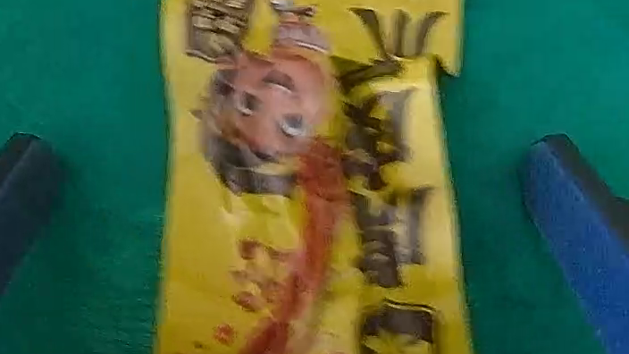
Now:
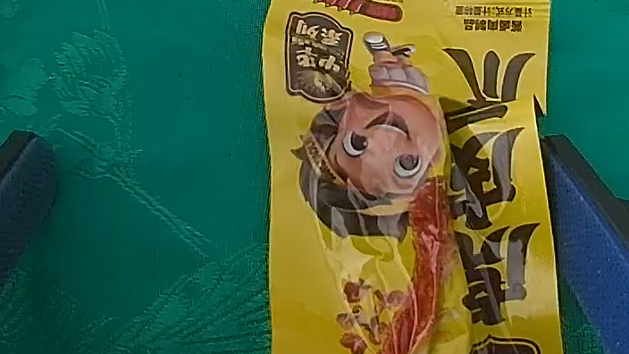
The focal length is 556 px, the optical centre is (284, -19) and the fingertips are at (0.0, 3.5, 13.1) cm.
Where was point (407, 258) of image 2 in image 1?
[296, 217]
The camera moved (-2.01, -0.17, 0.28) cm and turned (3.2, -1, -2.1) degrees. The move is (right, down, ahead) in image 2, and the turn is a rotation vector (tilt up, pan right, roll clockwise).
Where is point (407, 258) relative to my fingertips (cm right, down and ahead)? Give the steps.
Same point in image 1: (296, 217)
Lens distortion: too large to triangulate
Depth by eye: about 9.1 cm
Right of the camera: about 2.3 cm
Down from the camera: about 5.1 cm
Offset = (right, down, depth) - fingertips = (2.3, 5.1, 9.1) - (0.0, 3.5, 13.1) = (2.3, 1.6, -4.0) cm
Is that point where the fingertips would close? maybe
